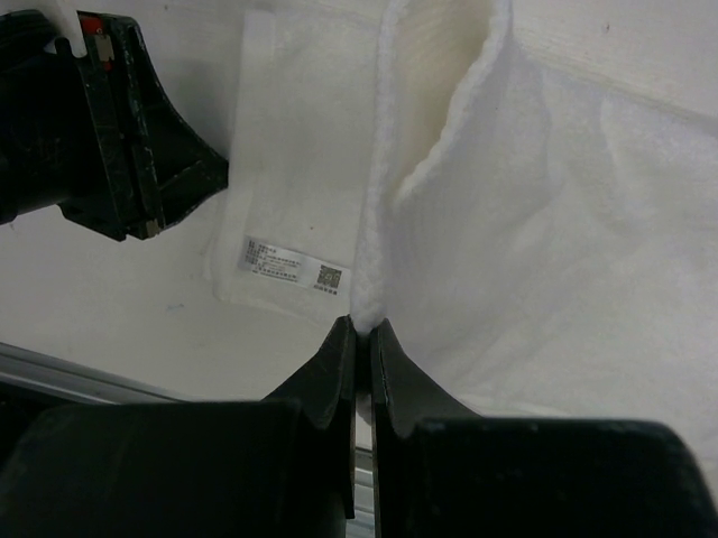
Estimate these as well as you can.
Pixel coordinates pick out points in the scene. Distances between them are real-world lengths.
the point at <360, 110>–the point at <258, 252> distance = 12.2cm
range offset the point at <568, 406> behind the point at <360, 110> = 5.0cm
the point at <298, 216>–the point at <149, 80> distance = 12.6cm
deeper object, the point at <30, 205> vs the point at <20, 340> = the point at <20, 340>
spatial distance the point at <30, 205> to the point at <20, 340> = 26.6cm
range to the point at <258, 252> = 31.8cm
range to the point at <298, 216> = 30.5cm
